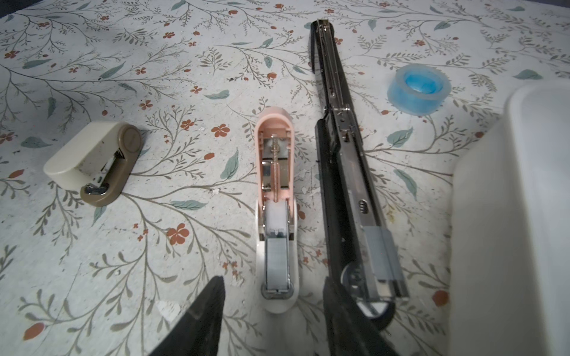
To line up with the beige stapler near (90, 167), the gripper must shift left.
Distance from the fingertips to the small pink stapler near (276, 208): 0.048 meters.
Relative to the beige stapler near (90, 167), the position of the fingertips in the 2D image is lower.
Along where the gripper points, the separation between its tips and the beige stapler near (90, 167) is 0.067 meters.
